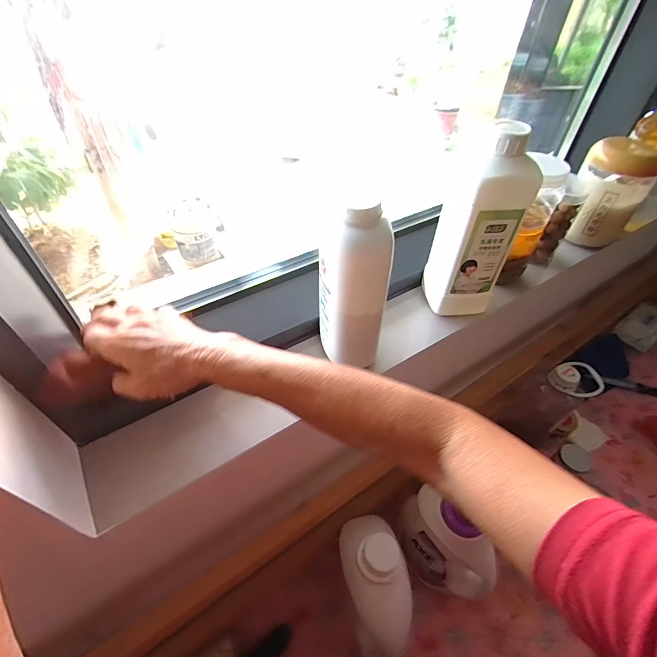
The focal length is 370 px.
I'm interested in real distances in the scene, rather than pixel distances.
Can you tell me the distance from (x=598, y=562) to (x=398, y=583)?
41.1 cm

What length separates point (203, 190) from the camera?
2.370m

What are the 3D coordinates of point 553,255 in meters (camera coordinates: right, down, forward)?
(0.369, -0.120, 0.606)

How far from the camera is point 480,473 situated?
0.731 feet

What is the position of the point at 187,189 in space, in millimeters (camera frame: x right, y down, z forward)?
(-916, -904, 2403)

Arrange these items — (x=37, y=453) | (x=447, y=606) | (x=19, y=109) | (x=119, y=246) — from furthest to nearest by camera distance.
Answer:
(x=119, y=246) > (x=19, y=109) > (x=447, y=606) > (x=37, y=453)

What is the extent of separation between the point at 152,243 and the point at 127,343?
249.7 centimetres

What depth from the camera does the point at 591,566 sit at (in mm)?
170

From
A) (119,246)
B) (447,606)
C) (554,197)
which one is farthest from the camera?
(119,246)

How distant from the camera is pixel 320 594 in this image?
0.627 metres

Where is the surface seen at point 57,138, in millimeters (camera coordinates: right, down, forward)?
(-1514, -1064, 2061)

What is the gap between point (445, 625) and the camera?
632 millimetres

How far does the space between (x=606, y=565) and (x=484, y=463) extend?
2.76 inches

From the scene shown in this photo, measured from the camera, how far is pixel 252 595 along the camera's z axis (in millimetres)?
609

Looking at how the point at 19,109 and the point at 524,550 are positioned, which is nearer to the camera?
the point at 524,550

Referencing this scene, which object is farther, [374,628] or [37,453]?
[374,628]

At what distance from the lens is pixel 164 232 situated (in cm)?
253.0

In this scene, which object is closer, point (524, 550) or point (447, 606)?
point (524, 550)

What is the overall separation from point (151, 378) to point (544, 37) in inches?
39.17

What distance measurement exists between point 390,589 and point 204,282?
226.8 centimetres

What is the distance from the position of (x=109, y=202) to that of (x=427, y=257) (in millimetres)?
2414

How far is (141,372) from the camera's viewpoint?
29.7 centimetres

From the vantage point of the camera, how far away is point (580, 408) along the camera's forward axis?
904 millimetres
